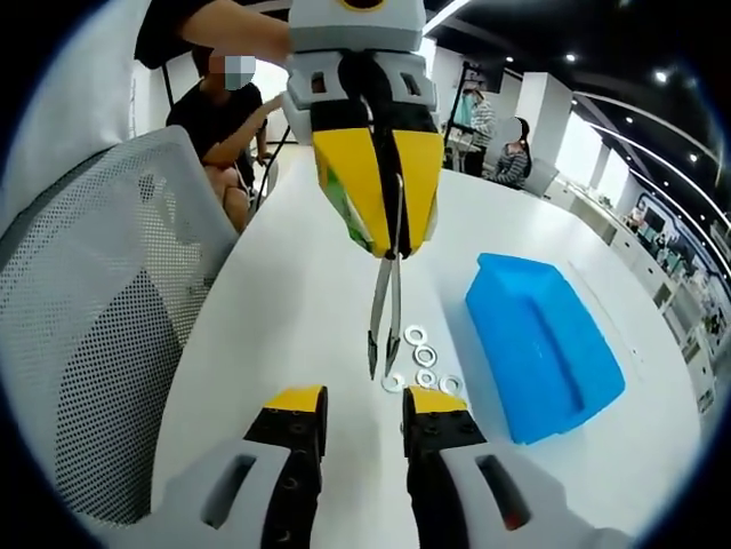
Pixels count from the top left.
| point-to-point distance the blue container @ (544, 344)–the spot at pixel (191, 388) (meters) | 0.311 |
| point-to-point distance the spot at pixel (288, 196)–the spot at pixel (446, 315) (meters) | 0.293 |
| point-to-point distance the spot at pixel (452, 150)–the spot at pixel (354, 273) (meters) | 2.216 |
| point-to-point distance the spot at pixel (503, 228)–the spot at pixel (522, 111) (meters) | 4.332 |
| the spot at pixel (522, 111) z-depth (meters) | 2.716 |
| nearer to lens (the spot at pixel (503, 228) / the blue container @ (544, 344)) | blue container @ (544, 344) |
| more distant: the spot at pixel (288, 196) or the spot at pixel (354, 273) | spot at pixel (288, 196) |
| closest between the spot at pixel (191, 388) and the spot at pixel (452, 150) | spot at pixel (191, 388) |
